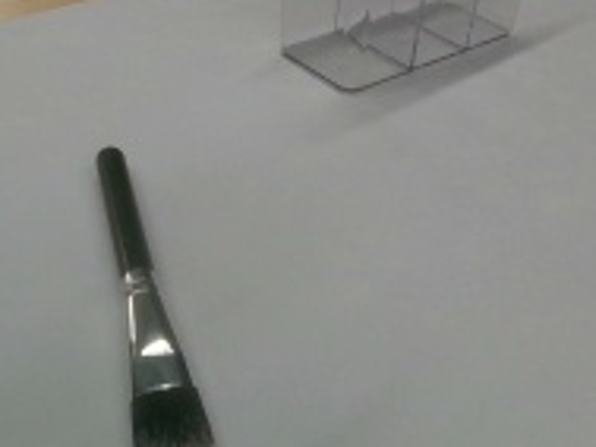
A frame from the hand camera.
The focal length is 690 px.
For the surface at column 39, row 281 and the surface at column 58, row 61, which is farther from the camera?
The surface at column 58, row 61
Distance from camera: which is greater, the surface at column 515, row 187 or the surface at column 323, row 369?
The surface at column 515, row 187
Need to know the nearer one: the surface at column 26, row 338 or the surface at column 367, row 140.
The surface at column 26, row 338
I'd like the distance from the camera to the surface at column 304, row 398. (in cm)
20.1 centimetres
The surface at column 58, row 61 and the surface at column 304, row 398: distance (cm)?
23.5 centimetres
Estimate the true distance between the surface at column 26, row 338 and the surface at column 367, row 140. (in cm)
16.7 centimetres
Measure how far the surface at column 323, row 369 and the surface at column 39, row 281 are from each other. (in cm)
10.0 centimetres
